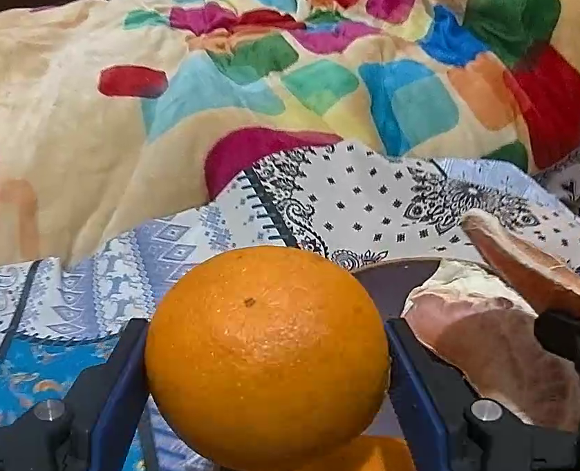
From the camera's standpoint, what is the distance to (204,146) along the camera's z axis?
13.50 inches

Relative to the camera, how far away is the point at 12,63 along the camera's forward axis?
0.472 meters

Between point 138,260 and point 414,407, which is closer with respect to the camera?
point 414,407

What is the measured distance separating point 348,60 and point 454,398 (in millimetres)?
479

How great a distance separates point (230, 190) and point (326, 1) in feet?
2.296

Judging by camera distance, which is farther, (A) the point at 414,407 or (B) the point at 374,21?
(B) the point at 374,21

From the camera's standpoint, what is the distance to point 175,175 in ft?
1.116

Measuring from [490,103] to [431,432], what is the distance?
0.484m

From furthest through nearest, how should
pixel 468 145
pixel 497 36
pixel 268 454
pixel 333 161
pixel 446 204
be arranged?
pixel 497 36 > pixel 468 145 > pixel 333 161 > pixel 446 204 > pixel 268 454

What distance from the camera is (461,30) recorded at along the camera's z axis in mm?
568

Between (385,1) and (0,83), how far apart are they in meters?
0.672

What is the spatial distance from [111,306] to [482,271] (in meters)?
0.257

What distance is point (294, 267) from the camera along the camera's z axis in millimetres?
101

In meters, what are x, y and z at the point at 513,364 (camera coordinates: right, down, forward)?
(0.102, 0.059, 0.169)

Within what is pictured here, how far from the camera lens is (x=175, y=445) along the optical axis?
0.560 feet

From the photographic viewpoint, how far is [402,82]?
1.575ft

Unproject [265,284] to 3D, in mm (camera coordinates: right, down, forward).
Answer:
(-6, 11, 96)

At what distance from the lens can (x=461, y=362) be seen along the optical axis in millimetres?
183

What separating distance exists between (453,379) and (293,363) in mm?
36

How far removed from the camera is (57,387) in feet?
0.598

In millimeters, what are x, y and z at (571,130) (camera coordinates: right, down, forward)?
(376, -134, 463)

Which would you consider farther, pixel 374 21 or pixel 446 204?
pixel 374 21

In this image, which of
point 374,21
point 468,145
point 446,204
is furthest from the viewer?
point 374,21
